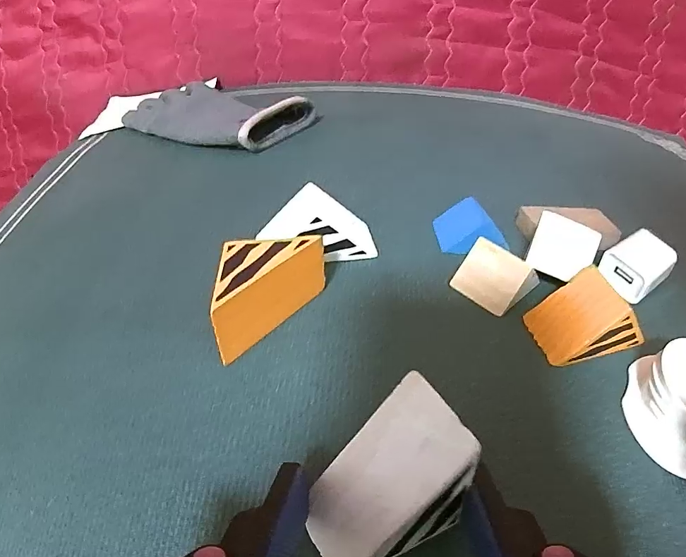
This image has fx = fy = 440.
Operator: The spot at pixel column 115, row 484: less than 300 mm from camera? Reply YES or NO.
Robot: YES
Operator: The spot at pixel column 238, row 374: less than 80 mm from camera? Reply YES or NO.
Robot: NO
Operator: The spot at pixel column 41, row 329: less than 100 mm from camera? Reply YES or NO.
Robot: NO
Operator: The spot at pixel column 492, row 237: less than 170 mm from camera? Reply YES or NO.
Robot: NO
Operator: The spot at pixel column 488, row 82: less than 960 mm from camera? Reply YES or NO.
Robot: YES
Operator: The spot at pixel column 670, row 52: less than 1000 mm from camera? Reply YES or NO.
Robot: YES
